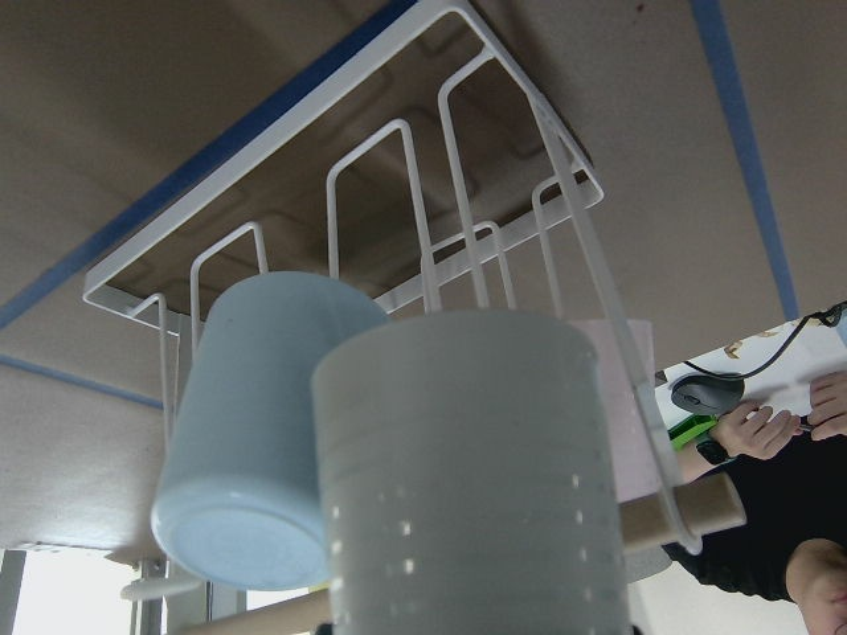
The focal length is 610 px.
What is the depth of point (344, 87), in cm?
22.4
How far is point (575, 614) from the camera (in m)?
0.093
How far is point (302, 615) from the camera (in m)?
0.227
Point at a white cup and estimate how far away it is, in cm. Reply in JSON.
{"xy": [466, 468], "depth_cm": 9.5}
